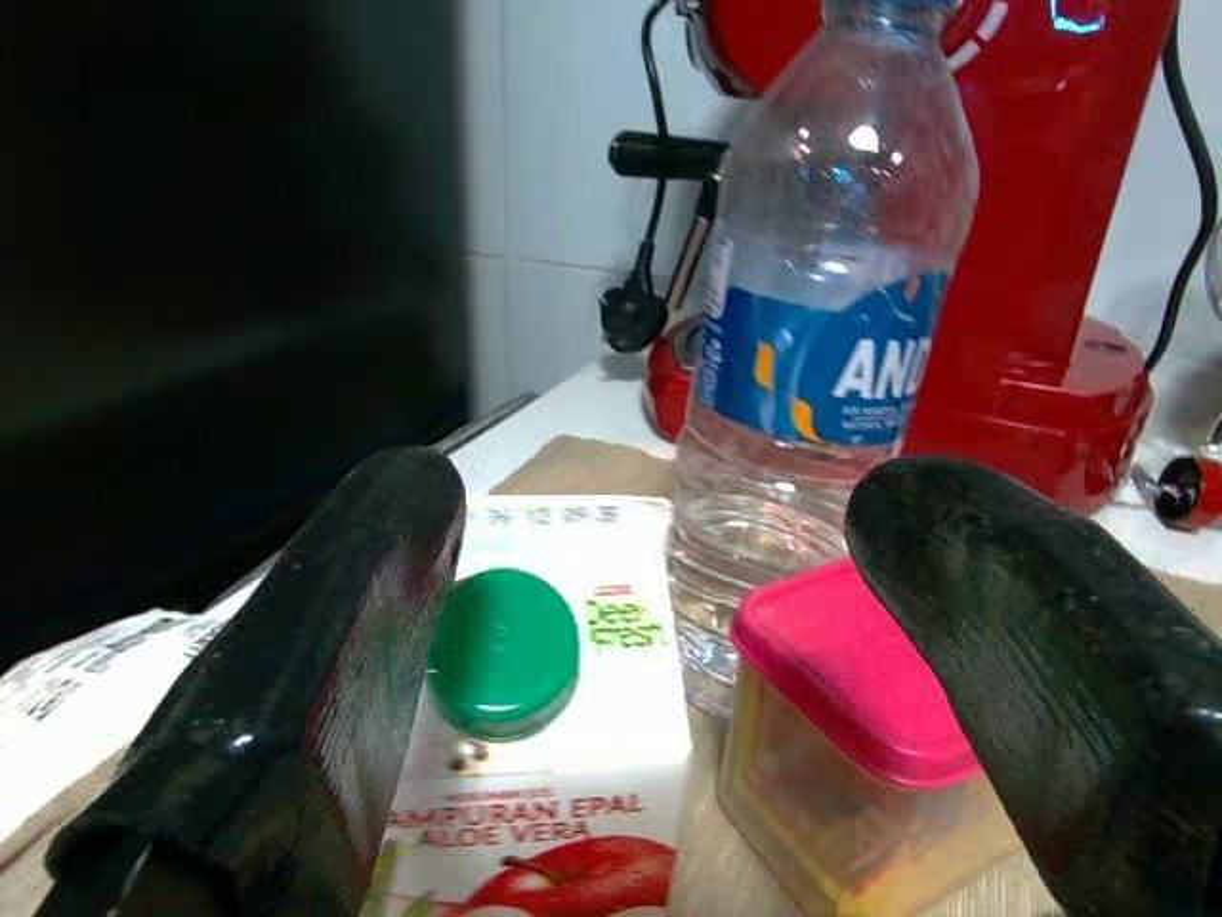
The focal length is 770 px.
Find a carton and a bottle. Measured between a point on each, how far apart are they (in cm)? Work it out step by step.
Carton: pixel (505, 652), depth ≈ 12.8 cm
Bottle: pixel (825, 327), depth ≈ 17.5 cm
Gap in the image plane ≈ 9.1 cm
Depth gap = 17.5 - 12.8 = 4.7 cm
Total distance = sqrt(gap in the image plane^2 + depth gap^2) = sqrt(9.1^2 + 4.7^2) = 10.2 cm
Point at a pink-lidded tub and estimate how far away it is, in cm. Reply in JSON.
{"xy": [829, 767], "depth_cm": 16.5}
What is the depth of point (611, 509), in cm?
15.5
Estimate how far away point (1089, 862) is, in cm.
6.5
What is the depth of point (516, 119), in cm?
61.4
